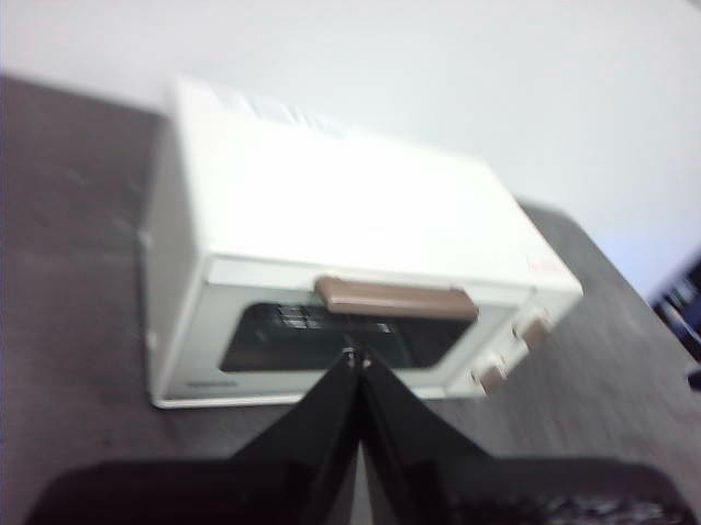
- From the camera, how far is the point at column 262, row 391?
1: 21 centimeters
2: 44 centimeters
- 2
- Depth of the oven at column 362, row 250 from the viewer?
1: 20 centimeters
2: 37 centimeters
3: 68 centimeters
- 2
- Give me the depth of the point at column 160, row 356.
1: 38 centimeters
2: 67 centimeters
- 1
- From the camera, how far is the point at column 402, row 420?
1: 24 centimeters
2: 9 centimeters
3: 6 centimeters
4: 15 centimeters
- 2
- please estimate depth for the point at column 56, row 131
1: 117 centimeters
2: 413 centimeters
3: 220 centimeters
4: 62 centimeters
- 4
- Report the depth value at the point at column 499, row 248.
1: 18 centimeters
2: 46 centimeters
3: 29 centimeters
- 2
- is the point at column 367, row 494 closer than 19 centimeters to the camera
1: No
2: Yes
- 1
